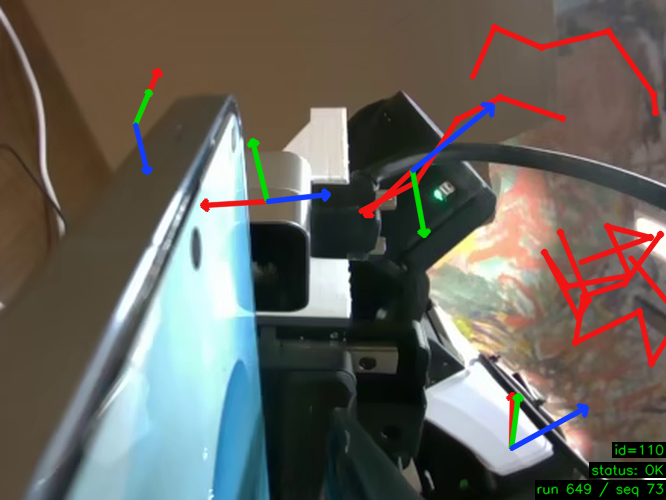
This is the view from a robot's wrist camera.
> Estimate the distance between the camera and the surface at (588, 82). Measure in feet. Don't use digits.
Eight feet
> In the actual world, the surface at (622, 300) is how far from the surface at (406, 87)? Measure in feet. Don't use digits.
Eight feet
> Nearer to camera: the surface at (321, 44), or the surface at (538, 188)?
The surface at (321, 44)
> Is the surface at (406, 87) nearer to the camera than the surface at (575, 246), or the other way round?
The surface at (406, 87)
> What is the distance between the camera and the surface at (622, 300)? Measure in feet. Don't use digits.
Nine feet
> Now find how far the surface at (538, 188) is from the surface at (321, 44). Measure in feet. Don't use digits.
Seven feet
